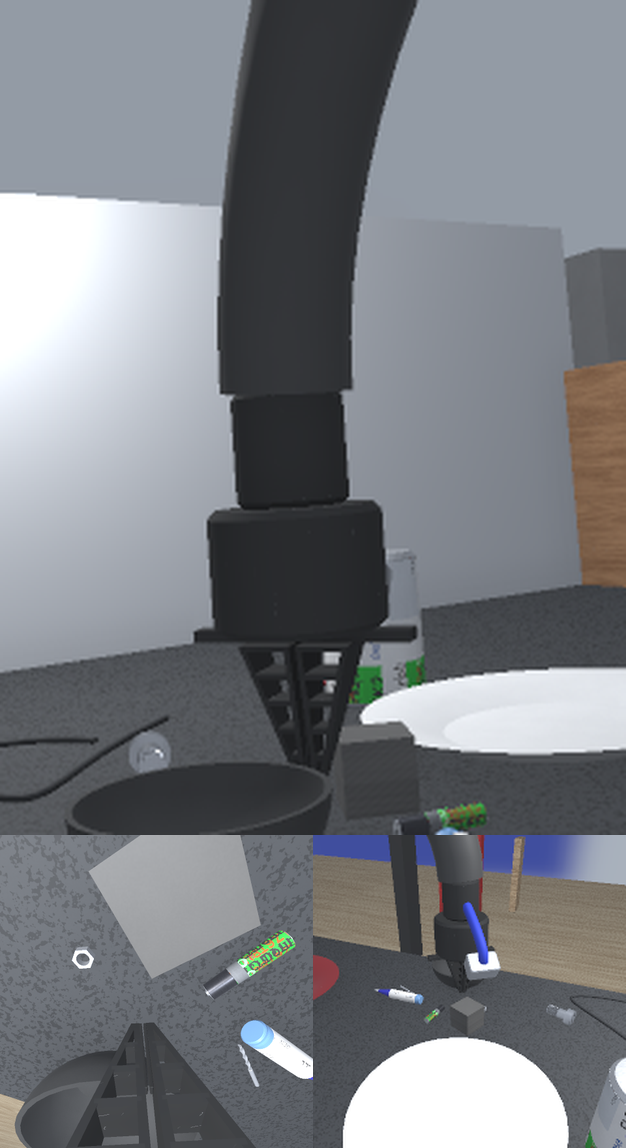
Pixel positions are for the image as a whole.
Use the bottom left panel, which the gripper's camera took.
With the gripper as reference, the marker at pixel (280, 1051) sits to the right.
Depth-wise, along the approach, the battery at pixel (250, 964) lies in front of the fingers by 1.5 centimeters.
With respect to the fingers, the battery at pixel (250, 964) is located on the right.
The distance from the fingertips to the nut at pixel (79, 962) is 4.6 centimeters.
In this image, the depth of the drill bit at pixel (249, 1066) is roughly 15.2 centimeters.
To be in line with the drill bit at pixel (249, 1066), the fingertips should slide 8.1 centimeters to the right.
